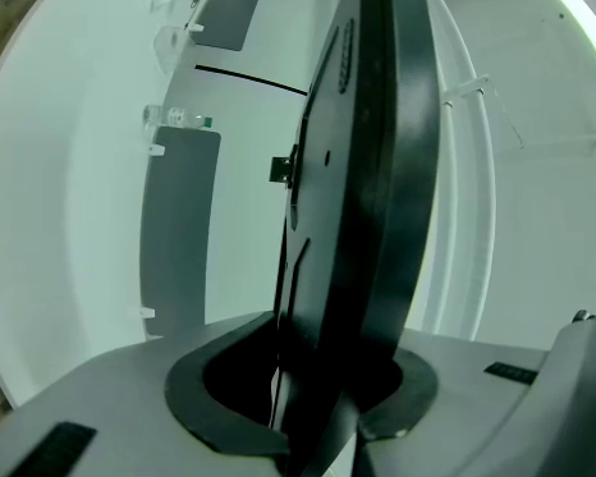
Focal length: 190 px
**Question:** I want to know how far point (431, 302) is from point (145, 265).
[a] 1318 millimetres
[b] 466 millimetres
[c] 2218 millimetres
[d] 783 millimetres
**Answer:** a

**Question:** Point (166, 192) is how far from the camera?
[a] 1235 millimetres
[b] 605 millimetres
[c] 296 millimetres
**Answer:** b

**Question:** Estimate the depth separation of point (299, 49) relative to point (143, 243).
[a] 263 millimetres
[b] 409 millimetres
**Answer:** b

